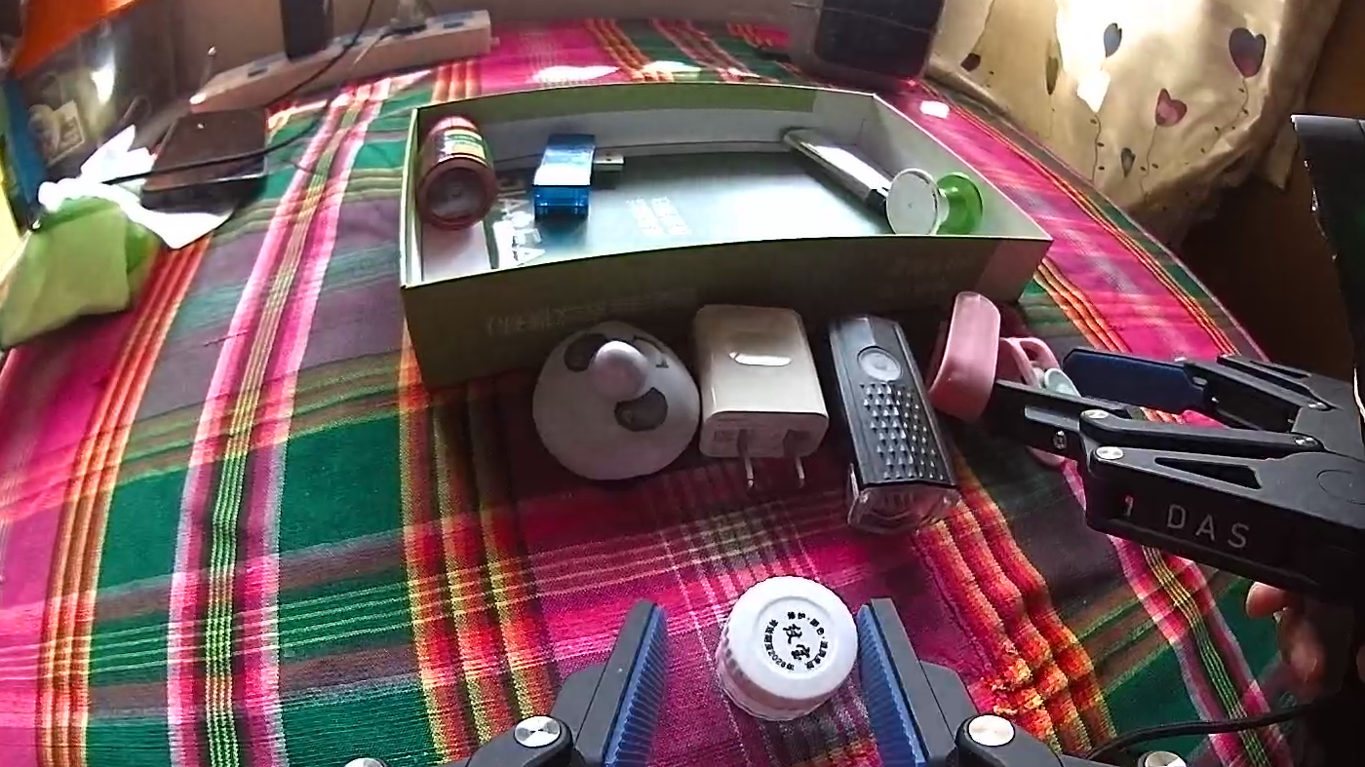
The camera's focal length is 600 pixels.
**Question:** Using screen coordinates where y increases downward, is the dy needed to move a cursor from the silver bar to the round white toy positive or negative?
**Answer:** Positive

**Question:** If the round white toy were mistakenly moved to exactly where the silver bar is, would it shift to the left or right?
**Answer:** Right

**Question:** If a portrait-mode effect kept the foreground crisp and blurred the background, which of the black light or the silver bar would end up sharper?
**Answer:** The black light

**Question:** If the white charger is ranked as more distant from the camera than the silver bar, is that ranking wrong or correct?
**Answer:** Wrong

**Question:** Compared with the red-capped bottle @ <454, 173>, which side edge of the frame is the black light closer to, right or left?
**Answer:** Right

